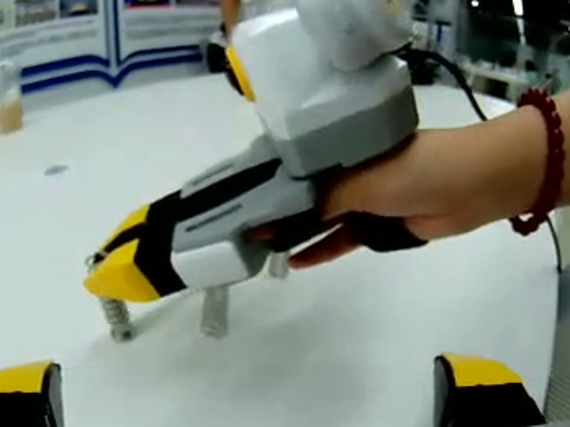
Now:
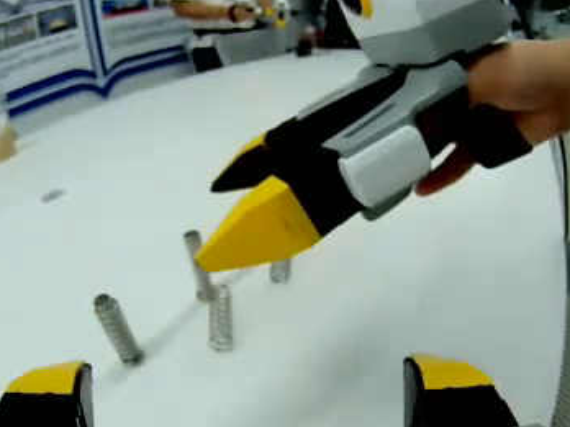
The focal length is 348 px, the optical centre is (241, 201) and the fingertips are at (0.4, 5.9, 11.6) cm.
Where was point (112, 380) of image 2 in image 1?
[98, 354]
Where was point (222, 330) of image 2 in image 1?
[216, 315]
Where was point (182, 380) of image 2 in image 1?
[171, 360]
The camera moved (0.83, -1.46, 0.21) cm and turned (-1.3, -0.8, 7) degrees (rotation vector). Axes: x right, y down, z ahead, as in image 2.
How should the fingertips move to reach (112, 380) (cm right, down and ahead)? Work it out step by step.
Match in image 1: (98, 354)
Lens distortion: too large to triangulate
Estimated depth ≈ 19.6 cm
Right of the camera ≈ -8.5 cm
Down from the camera ≈ 11.8 cm
From the fingertips = (right, down, depth) - fingertips = (-8.5, 11.8, 19.6) - (0.4, 5.9, 11.6) = (-8.9, 5.9, 8.0) cm
Would closing now pinch that exact spot? no
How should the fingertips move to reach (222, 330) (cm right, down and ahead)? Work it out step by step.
Match in image 1: (216, 315)
Lens distortion: too large to triangulate
Estimated depth ≈ 22.3 cm
Right of the camera ≈ -1.3 cm
Down from the camera ≈ 8.7 cm
From the fingertips = (right, down, depth) - fingertips = (-1.3, 8.7, 22.3) - (0.4, 5.9, 11.6) = (-1.7, 2.8, 10.7) cm
Would closing now pinch that exact spot? no
